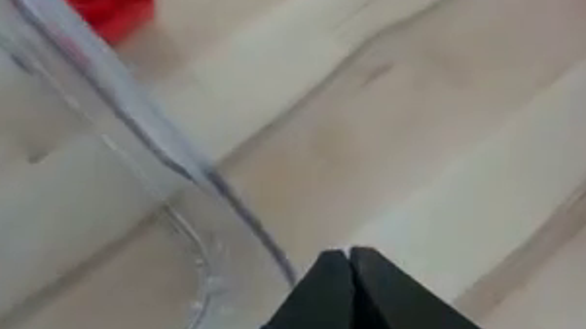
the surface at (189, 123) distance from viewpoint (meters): 0.23
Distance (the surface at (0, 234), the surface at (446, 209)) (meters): 0.16
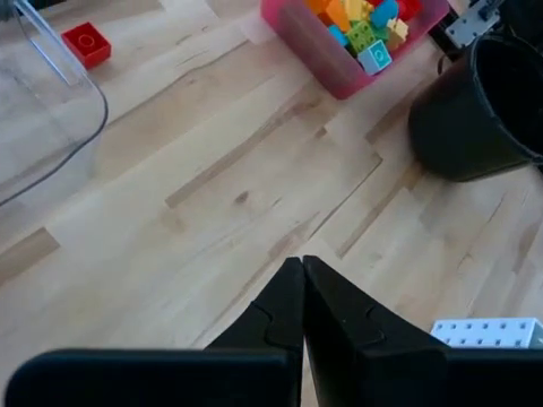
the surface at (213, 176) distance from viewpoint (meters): 0.39
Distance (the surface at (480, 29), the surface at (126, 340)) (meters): 0.73
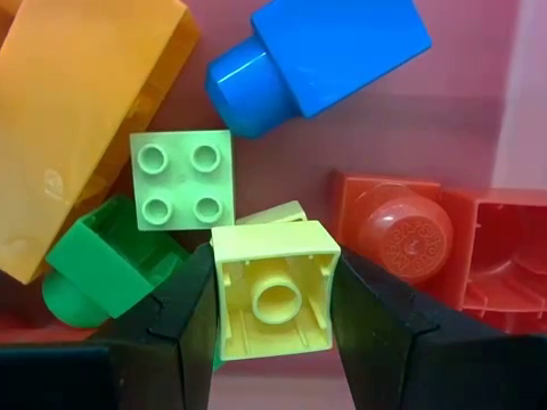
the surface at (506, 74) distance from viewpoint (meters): 0.13
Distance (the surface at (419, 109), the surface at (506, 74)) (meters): 0.03
